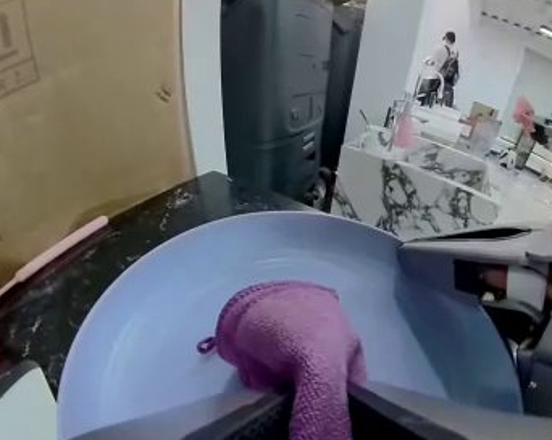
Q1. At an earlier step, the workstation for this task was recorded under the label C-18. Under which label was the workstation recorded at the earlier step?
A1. The workstation was recorded under the label C-18.

Q2. Report the depth value at point (226, 66). Roughly is fine.
A2. 697 millimetres, roughly.

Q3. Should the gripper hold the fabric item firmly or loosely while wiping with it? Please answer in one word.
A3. Firmly

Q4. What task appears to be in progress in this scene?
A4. Wiping a dish

Q5. What's the camera depth reading for point (460, 103)? Roughly is fine.
A5. Around 3738 millimetres.

Q6. The plate near (146, 319) vs point (168, 220), which is nearer the lens?
A6. The plate near (146, 319) is the nearer one.

Q7. What's the range from the camera to the cloth near (288, 356)? Roughly is fine.
A7. Around 86 millimetres.

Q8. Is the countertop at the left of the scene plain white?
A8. No

